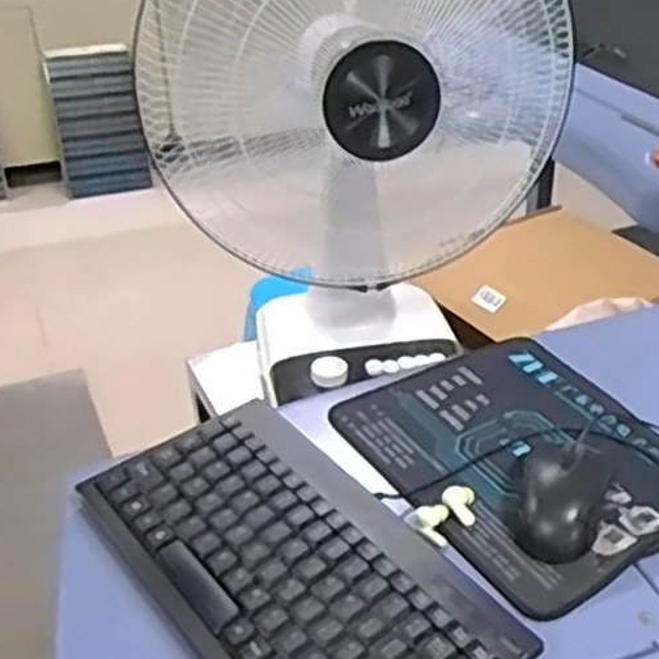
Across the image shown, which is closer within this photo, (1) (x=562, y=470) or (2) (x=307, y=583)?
(2) (x=307, y=583)

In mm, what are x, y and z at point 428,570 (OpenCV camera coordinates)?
(60, 145, 533)

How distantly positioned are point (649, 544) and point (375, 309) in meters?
0.703

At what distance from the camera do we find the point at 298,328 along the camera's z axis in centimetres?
122.9

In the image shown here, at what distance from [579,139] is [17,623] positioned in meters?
1.249

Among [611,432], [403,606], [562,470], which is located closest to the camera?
[403,606]

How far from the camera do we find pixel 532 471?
0.606 m

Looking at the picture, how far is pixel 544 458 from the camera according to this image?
613 mm

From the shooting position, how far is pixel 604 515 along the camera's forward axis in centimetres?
59.7

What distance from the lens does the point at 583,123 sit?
1.649 meters

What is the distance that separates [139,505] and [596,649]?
1.001 feet

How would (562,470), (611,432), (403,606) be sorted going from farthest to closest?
1. (611,432)
2. (562,470)
3. (403,606)

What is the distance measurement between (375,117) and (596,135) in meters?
0.847

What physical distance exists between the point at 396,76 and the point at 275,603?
598mm

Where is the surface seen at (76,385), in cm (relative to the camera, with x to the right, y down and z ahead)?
(-34.0, 7.5, 126.8)

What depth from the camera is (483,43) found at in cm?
100.8

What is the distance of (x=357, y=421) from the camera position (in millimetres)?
697

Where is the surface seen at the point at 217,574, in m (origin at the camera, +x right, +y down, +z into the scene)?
(-0.066, 0.148, 0.553)

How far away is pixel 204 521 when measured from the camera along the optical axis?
0.588 metres

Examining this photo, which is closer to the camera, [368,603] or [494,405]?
[368,603]

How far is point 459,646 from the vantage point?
0.488 meters

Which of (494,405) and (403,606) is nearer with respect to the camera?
(403,606)

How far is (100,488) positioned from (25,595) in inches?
17.72
